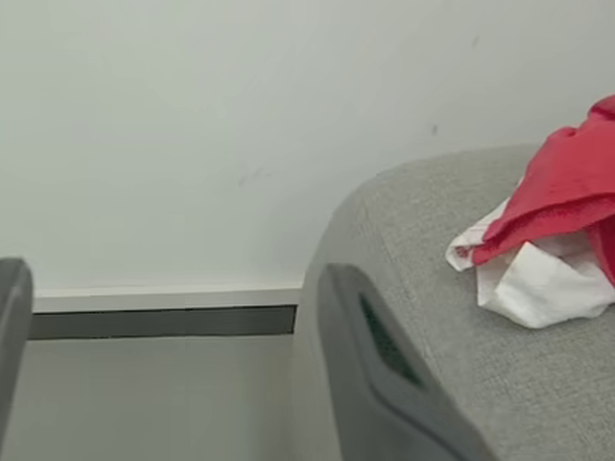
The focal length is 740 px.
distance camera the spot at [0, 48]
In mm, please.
671 mm
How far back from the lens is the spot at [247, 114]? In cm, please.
73.9 cm
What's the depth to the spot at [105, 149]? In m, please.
0.737 m
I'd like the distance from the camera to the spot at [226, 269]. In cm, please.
82.7 cm
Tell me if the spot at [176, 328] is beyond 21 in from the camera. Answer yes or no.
Yes
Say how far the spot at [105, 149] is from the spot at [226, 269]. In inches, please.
7.7 in
